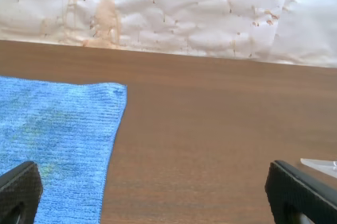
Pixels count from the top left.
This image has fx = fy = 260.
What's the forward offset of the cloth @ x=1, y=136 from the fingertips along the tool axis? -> 0.189 meters
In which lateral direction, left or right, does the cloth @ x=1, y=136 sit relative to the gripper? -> left
